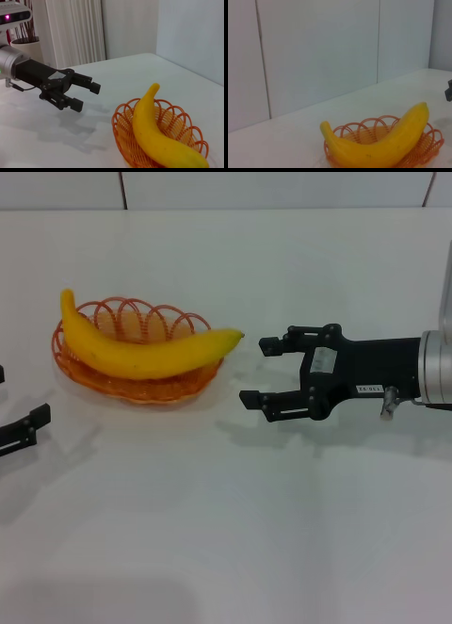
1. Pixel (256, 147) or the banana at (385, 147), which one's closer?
the banana at (385, 147)
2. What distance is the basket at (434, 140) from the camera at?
about 12.2 inches
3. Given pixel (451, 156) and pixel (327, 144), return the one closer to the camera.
pixel (327, 144)
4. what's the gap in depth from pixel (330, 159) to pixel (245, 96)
about 6.7 inches
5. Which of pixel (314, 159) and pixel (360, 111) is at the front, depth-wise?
pixel (314, 159)
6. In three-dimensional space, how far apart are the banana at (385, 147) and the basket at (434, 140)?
about 3.3 inches
